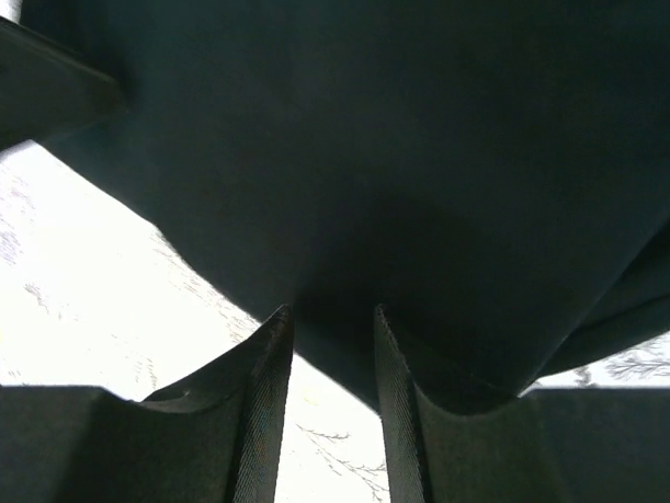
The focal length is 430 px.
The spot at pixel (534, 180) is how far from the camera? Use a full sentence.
The spot at pixel (534, 180) is at a depth of 13 centimeters.
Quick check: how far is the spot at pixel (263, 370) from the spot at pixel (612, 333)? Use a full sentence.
The actual distance between the spot at pixel (263, 370) and the spot at pixel (612, 333) is close to 11 centimeters.
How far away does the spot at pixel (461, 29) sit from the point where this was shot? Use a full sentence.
From the viewpoint of this photo, the spot at pixel (461, 29) is 13 centimeters away.
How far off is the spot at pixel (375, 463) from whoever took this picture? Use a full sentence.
Looking through the camera, the spot at pixel (375, 463) is about 23 centimeters away.
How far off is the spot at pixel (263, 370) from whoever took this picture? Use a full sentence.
Seen from the camera, the spot at pixel (263, 370) lies at a depth of 9 centimeters.
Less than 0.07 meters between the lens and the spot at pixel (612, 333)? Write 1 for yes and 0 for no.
0
